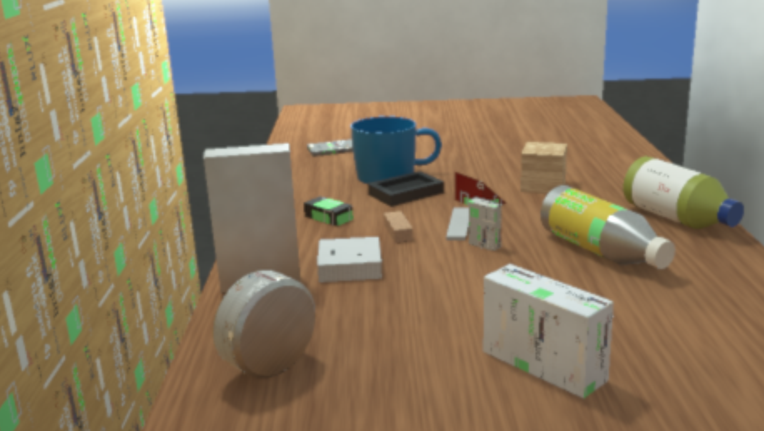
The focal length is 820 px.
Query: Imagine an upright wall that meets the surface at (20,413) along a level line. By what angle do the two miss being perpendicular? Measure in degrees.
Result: Approx. 90 degrees.
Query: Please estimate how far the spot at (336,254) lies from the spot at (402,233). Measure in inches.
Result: Approx. 4.0 in.
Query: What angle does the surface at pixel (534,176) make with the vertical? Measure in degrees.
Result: Approx. 0 degrees.
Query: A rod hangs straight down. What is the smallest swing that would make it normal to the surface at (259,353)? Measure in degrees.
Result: Approx. 90 degrees.
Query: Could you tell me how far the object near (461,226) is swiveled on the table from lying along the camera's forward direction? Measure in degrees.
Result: Approx. 11 degrees.
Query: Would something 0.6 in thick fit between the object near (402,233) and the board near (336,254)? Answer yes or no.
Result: Yes.
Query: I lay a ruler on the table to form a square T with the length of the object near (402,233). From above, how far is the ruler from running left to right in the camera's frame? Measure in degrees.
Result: Approx. 11 degrees.
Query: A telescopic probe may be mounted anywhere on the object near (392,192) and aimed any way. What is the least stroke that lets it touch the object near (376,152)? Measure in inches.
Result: Approx. 0.4 in.
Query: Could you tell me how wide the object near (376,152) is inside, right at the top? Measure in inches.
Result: Approx. 3.5 in.
